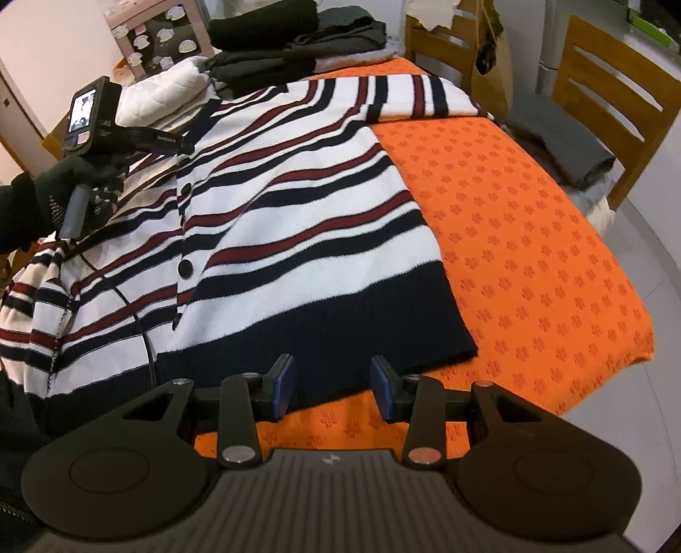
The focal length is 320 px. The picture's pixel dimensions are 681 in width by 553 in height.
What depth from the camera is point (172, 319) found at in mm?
270

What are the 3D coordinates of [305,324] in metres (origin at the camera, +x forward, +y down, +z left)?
(0.238, 0.028, 0.022)

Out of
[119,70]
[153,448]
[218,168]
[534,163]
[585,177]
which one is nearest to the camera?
[153,448]

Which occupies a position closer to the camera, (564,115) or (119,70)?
(564,115)

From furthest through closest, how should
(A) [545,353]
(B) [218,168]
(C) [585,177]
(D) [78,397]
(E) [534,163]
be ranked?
(C) [585,177]
(B) [218,168]
(E) [534,163]
(D) [78,397]
(A) [545,353]

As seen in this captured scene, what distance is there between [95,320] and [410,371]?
34.2 cm

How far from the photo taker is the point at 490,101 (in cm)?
73.6

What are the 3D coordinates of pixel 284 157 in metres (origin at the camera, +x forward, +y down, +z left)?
(0.351, -0.154, 0.060)

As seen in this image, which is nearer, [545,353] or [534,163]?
[545,353]

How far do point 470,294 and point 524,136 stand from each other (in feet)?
2.114

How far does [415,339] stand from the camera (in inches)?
8.54

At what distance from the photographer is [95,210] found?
11.41 inches

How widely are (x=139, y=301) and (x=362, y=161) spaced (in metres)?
0.282

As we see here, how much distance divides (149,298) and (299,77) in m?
0.464

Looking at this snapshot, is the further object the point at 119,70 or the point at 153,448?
the point at 119,70

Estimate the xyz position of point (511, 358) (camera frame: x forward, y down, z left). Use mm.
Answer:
(204, 53, -130)

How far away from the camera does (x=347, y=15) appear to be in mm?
429

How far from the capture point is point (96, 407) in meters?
0.236

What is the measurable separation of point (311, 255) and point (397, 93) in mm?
298

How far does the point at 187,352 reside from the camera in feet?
0.785

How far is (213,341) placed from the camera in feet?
0.789

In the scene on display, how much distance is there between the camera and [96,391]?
24.4 cm

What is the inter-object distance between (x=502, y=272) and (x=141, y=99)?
59.3cm
